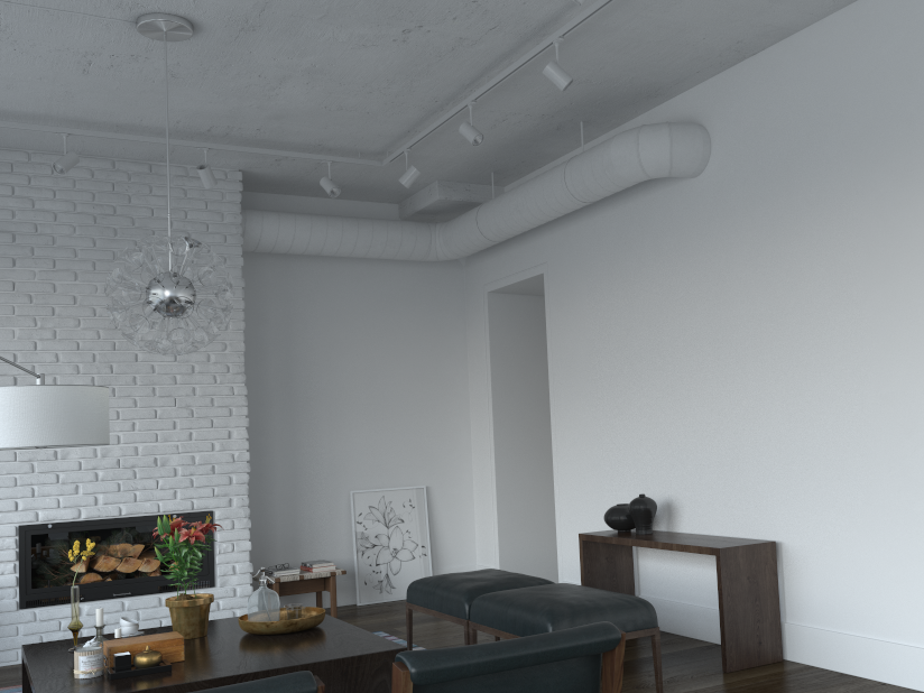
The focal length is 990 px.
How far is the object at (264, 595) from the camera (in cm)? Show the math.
Opposite edges: (263, 568), (260, 621)
Real size ≈ 24.5 cm
Apparent size = √((263 − 260)² + (621 − 568)²) = 53 px
Depth = focal length × real size ÷ apparent size = 990 × 24.5 ÷ 53 = 457.6 cm
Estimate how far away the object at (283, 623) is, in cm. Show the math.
Opposite edges: (240, 627), (325, 616)
Real size ≈ 39.3 cm
Apparent size = √((325 − 240)² + (627 − 616)²) = 86 px
Depth = focal length × real size ÷ apparent size = 990 × 39.3 ÷ 86 = 452.4 cm
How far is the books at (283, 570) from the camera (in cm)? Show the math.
Opposite edges: (265, 570), (298, 568)
Real size ≈ 23.8 cm
Apparent size = √((298 − 265)² + (570 − 568)²) = 33 px
Depth = focal length × real size ÷ apparent size = 990 × 23.8 ÷ 33 = 714.0 cm
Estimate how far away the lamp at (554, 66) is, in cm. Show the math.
Opposite edges: (553, 41), (565, 89)
Real size ≈ 24.0 cm
Apparent size = √((565 − 553)² + (89 − 41)²) = 49 px
Depth = focal length × real size ÷ apparent size = 990 × 24.0 ÷ 49 = 484.9 cm
